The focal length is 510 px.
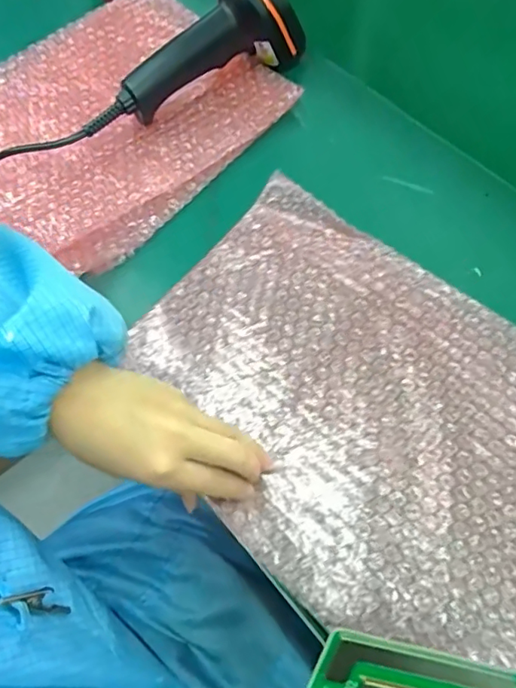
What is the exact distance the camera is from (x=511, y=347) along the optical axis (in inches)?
14.55

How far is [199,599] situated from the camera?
45.4 cm

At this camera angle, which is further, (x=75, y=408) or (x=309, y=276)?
(x=309, y=276)

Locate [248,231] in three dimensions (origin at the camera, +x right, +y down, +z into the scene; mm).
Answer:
(-8, -91, 418)

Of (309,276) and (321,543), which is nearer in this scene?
(321,543)

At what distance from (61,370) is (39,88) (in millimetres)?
345

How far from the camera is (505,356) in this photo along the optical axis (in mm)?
367

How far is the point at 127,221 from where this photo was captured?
41.6 centimetres

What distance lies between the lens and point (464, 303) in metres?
0.385

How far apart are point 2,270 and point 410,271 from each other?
28.5cm

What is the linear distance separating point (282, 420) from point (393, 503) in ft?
0.295

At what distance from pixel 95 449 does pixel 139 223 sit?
0.216 m

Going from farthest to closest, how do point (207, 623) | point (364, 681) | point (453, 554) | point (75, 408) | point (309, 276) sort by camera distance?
point (207, 623) > point (309, 276) > point (453, 554) > point (75, 408) > point (364, 681)

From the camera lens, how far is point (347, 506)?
32.6 centimetres

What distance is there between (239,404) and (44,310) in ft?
0.509

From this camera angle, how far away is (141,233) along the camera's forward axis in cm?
42.0

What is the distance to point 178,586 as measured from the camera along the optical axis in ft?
1.503

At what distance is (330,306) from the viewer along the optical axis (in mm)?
386

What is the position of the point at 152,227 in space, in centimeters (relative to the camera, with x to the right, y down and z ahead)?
(-8.8, -9.7, 42.5)

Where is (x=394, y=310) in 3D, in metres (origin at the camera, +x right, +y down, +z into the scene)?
(0.101, -0.024, 0.385)

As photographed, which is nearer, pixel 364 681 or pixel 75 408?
pixel 364 681

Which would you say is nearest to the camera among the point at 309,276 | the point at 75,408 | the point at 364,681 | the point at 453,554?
the point at 364,681

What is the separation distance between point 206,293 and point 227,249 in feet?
0.139
